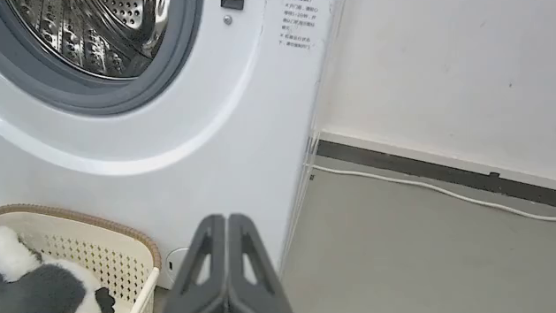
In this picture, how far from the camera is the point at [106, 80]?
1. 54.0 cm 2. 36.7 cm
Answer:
1
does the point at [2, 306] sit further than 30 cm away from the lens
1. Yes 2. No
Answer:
1
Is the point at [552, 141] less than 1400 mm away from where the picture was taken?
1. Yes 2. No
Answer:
1
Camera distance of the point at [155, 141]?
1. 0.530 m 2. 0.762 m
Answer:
1
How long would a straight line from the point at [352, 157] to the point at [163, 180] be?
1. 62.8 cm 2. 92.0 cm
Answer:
1
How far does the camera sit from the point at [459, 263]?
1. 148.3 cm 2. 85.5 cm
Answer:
2
